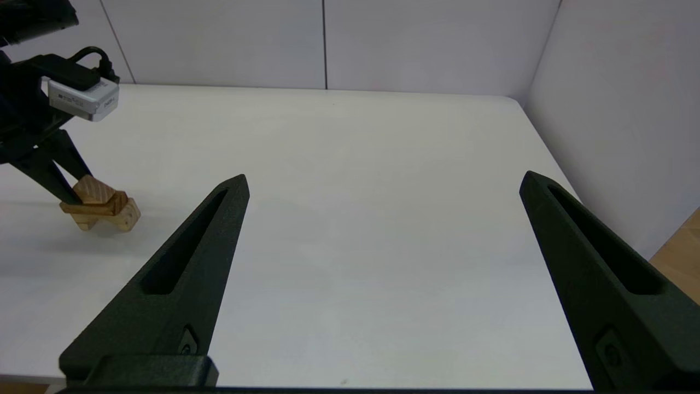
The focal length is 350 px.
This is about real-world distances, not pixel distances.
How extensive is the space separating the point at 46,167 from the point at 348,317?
31.6 cm

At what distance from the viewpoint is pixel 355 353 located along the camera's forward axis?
299mm

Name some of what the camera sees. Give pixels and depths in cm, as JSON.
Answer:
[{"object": "rectangular building blocks", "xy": [92, 209], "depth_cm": 37.4}]

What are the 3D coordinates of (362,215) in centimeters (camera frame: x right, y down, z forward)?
(1.4, 2.0, 42.5)

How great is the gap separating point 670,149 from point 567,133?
0.180m

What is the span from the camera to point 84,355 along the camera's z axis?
62 mm

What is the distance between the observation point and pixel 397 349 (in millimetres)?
301

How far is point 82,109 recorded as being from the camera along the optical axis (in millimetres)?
297

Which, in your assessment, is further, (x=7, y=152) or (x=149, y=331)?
(x=7, y=152)

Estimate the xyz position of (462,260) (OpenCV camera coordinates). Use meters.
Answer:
(0.119, 0.066, 0.374)

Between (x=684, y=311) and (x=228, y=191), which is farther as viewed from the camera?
(x=228, y=191)

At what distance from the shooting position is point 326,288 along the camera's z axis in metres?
0.347

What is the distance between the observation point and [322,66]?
0.649 metres

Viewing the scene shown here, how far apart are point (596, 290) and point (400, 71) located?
2.035ft

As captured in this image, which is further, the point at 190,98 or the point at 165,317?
the point at 190,98

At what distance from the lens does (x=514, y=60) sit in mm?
622

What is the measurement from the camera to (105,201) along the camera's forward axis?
0.375 m

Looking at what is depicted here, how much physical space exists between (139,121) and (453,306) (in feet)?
1.885
